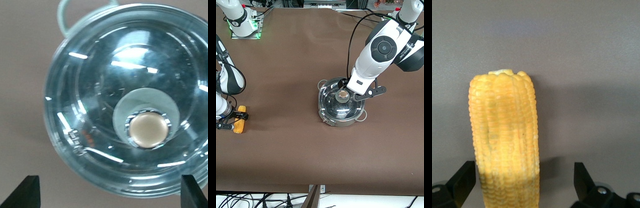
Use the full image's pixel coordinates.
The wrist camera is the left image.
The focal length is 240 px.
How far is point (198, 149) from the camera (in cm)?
32.7
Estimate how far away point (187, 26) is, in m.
0.273
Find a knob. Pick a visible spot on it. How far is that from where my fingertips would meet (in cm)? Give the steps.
Where the fingertips would meet: pixel (110, 180), depth ~ 16.4 cm
Knob: pixel (147, 129), depth ~ 23.3 cm
Ahead = object depth - fingertip depth = 23.3 - 16.4 = 6.9 cm
Right of the fingertips ~ 3.2 cm
Down from the fingertips ~ -2.4 cm
Total distance = sqrt(ahead**2 + right**2 + down**2) = sqrt(6.9**2 + 3.2**2 + (-2.4)**2) = 8.0 cm
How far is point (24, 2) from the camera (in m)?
0.377
